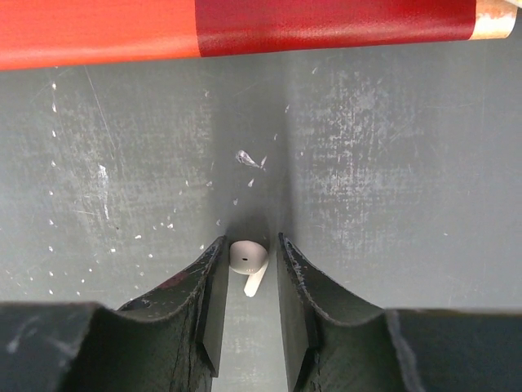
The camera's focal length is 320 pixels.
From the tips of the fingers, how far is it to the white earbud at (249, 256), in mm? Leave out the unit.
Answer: 7
